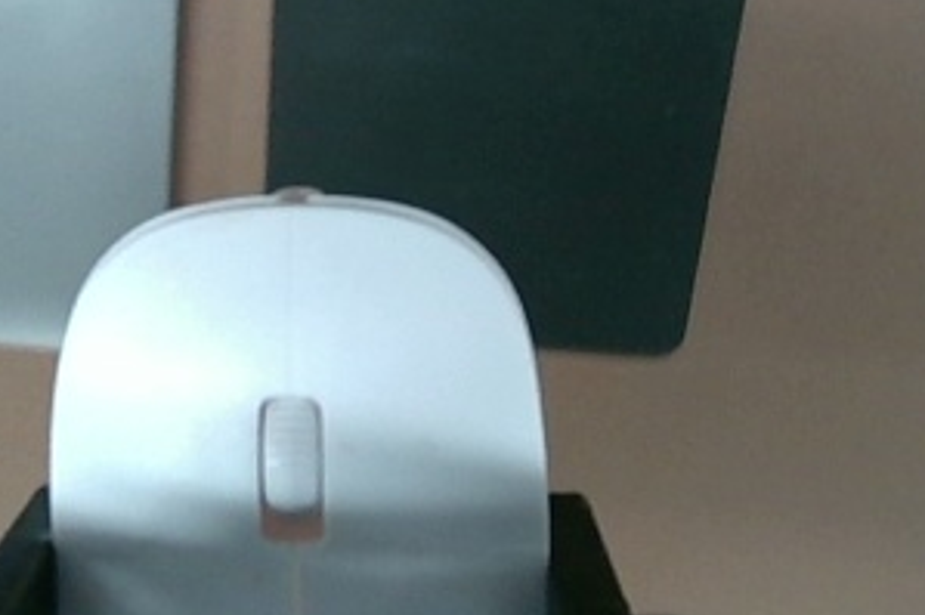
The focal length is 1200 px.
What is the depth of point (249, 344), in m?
0.143
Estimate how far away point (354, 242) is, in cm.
14.3
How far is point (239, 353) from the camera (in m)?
0.143
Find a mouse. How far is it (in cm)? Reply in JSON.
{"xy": [304, 526], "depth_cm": 14.3}
